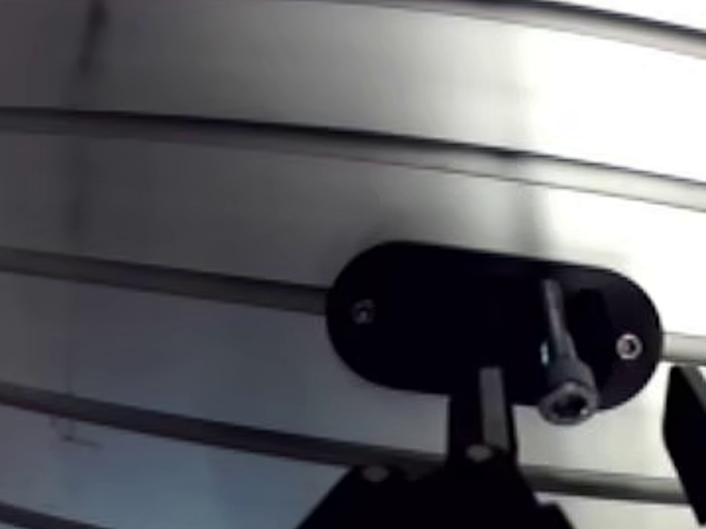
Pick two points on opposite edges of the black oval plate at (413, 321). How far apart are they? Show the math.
True span: about 10.4 cm
Opposite edges: (328, 307), (662, 346)
Span in the image = sqrt((662 - 328)^2 + (346 - 307)^2) = 336 px
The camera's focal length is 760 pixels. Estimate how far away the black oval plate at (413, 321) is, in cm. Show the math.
Depth = focal length * true span / span in the image = 760 * 10.4 / 336 = 23.5 cm
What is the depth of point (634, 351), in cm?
23.2
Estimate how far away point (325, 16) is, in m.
0.22
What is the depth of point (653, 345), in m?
0.23
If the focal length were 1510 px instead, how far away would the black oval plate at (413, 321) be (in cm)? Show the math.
Depth = focal length * true span / span in the image = 1510 * 10.4 / 336 = 46.7 cm
